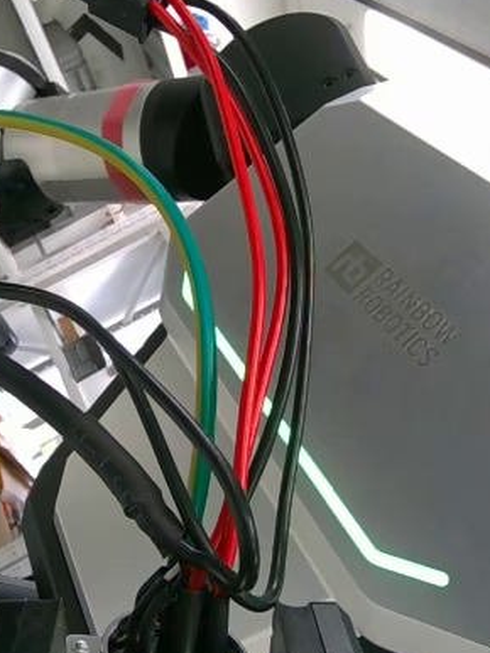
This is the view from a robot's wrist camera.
<question>Give me the depth of point <76, 269>. (in mm)</question>
<answer>About 3196 millimetres</answer>
<question>Give me the depth of point <377, 46>. (in mm)</question>
<answer>About 3184 millimetres</answer>
<question>Give me the depth of point <191, 545>. (in mm)</question>
<answer>About 97 millimetres</answer>
<question>Give me the depth of point <413, 282>. (in mm)</question>
<answer>About 239 millimetres</answer>
